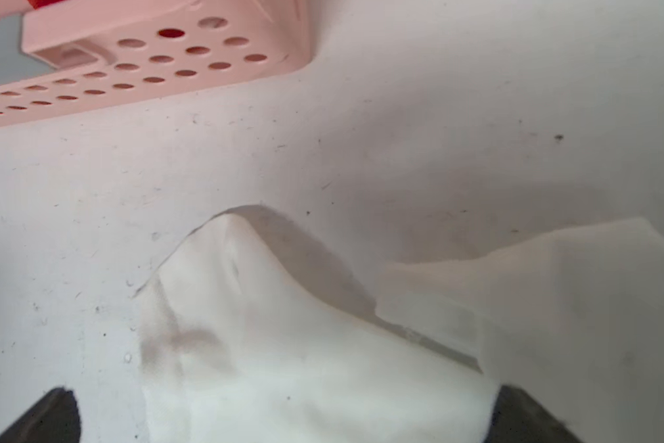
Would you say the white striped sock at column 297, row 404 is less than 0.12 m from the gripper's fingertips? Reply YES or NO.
YES
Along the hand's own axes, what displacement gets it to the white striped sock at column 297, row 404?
0.005 m to the right, 0.056 m down, 0.043 m forward
